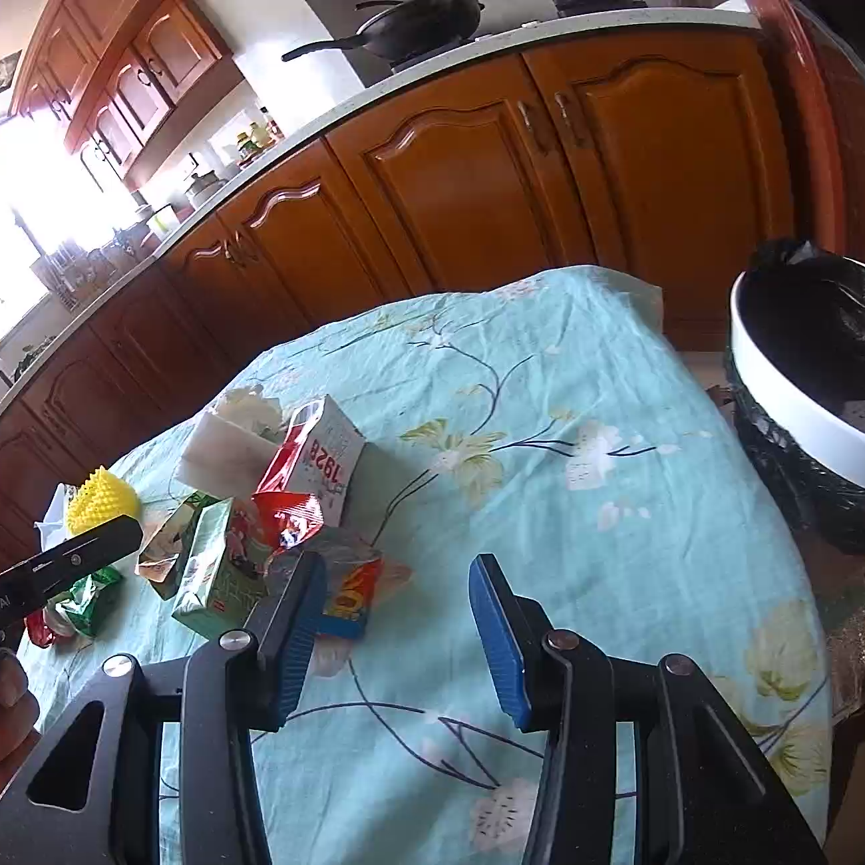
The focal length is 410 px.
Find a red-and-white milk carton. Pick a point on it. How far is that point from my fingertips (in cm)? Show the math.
Where the fingertips would meet: at (396, 570), depth ~ 12.9 cm
Red-and-white milk carton: at (319, 452), depth ~ 25.0 cm
Forward = object depth - fingertip depth = 25.0 - 12.9 = 12.1 cm
Right of the fingertips ~ -4.6 cm
Down from the fingertips ~ -4.0 cm
Distance = sqrt(forward**2 + right**2 + down**2) = sqrt(12.1**2 + (-4.6)**2 + (-4.0)**2) = 13.5 cm
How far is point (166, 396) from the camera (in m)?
1.312
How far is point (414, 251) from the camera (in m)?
0.852
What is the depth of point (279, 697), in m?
0.068
